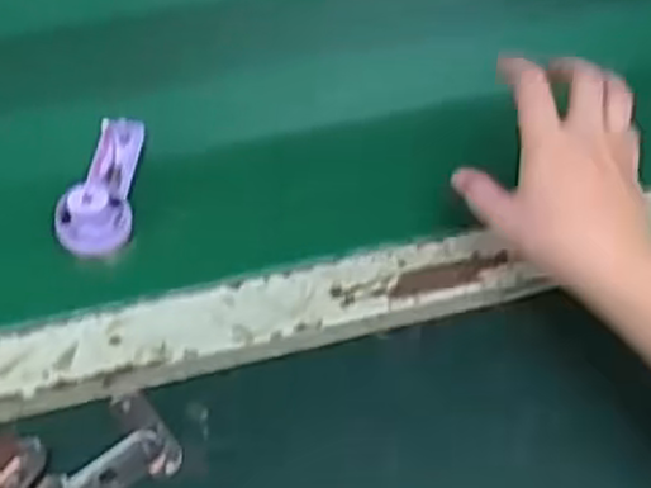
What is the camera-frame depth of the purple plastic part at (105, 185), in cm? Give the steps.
Edge pixels: (107, 118), (88, 259)
Actual span across the view ≈ 8.3 cm
Span in pixels = √((107 − 88)² + (259 − 118)²) = 142 px
Focal length ≈ 990 px
Depth = focal length × actual span / span in pixels = 990 × 8.3 / 142 = 57.9 cm
